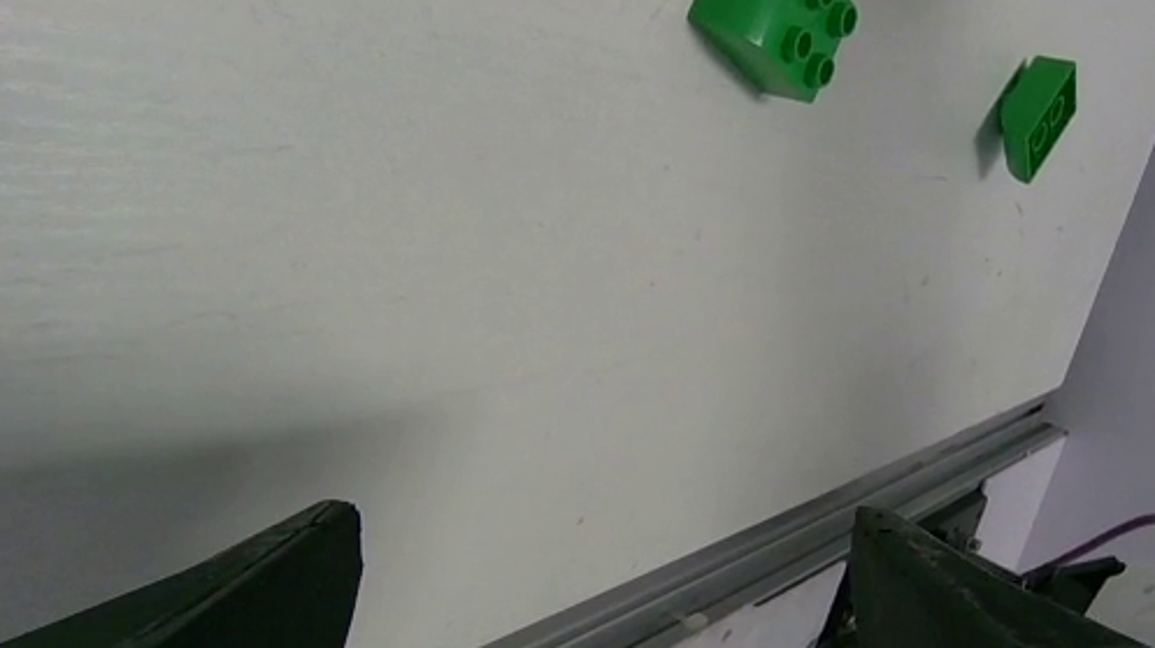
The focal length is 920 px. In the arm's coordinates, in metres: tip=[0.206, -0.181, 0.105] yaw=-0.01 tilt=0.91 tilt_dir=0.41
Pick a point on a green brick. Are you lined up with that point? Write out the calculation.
Green brick: at (1039, 98)
Where the gripper would land if lowered vertically: (291, 352)
Error right in the image ≈ 0.360 m
Error up in the image ≈ -0.001 m
Image right, in the arm's axes = (cos(yaw), sin(yaw)) = (cos(-0.01), sin(-0.01)) = (1.000, -0.010)
Image up, in the arm's axes = (-sin(yaw), cos(yaw)) = (0.010, 1.000)
Move = error right × image right + error up × image up = 0.360 × (1.000, -0.010) + (-0.001) × (0.010, 1.000) = (0.360, -0.005) m
Target = tip + move = (0.206, -0.181) + (0.360, -0.005) = (0.566, -0.186) m
Length of the move = √(0.360² + (-0.005)²) = 0.360 m
Lined up (within 0.02 m)? 0.360 ≥ 0.02, so no
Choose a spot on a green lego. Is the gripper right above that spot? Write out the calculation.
Green lego: at (772, 8)
Where the gripper would land if lowered vertically: (291, 352)
Error right in the image ≈ 0.145 m
Error up in the image ≈ 0.057 m
Image right, in the arm's axes = (cos(yaw), sin(yaw)) = (cos(-0.01), sin(-0.01)) = (1.000, -0.010)
Image up, in the arm's axes = (-sin(yaw), cos(yaw)) = (0.010, 1.000)
Move = error right × image right + error up × image up = 0.145 × (1.000, -0.010) + 0.057 × (0.010, 1.000) = (0.146, 0.056) m
Target = tip + move = (0.206, -0.181) + (0.146, 0.056) = (0.352, -0.125) m
Length of the move = √(0.146² + 0.056²) = 0.156 m
Lined up (within 0.02 m)? 0.156 ≥ 0.02, so no
